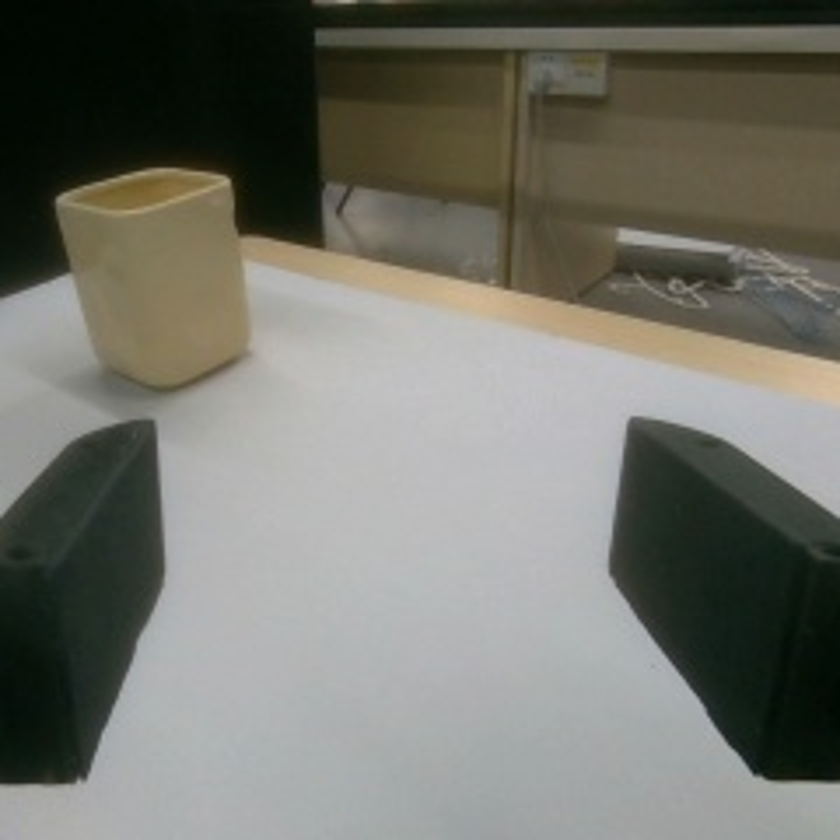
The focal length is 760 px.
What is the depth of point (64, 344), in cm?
50.6
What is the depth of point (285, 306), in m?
0.535
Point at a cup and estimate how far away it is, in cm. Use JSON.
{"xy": [148, 232], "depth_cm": 39.5}
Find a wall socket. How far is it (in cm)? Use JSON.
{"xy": [565, 75], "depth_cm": 148.3}
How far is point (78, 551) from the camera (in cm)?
7.4
